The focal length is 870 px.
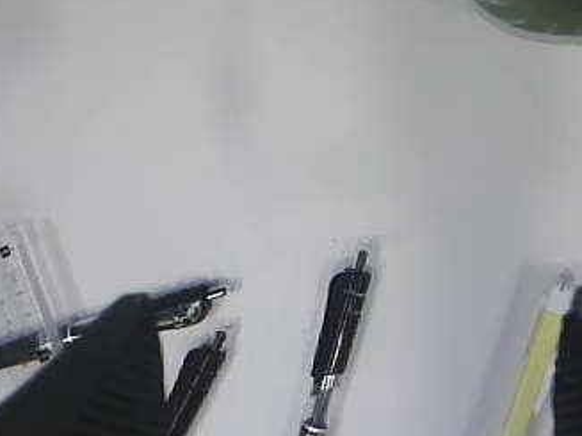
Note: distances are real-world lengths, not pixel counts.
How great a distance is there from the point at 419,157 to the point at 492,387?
9.7 centimetres

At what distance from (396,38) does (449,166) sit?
5.8cm

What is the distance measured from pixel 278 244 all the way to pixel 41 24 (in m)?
0.15

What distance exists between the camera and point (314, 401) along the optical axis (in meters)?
0.38

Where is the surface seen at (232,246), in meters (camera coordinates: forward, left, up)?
(0.390, 0.026, -0.012)

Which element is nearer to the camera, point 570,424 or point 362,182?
point 570,424

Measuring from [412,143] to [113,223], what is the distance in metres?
0.14

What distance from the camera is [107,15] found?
1.320 ft

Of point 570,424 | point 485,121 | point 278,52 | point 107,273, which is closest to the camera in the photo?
point 570,424

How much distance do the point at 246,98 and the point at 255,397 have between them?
0.426 feet

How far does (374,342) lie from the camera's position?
0.37 m

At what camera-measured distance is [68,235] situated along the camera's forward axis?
418mm

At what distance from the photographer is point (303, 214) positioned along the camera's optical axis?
0.38 metres

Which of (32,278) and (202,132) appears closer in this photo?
(202,132)

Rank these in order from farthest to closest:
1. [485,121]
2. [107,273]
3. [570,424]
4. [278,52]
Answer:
[107,273], [278,52], [485,121], [570,424]

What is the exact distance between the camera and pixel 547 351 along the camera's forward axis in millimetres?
334

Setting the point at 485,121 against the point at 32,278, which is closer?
the point at 485,121

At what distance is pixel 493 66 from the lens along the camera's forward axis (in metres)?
0.34

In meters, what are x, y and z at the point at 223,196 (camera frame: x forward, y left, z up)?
(0.389, 0.030, 0.010)

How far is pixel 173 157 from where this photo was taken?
0.40m

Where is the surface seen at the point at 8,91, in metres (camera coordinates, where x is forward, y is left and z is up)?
(0.423, 0.133, 0.060)

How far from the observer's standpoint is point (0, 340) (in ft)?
1.42

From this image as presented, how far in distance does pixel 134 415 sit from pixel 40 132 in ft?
1.09
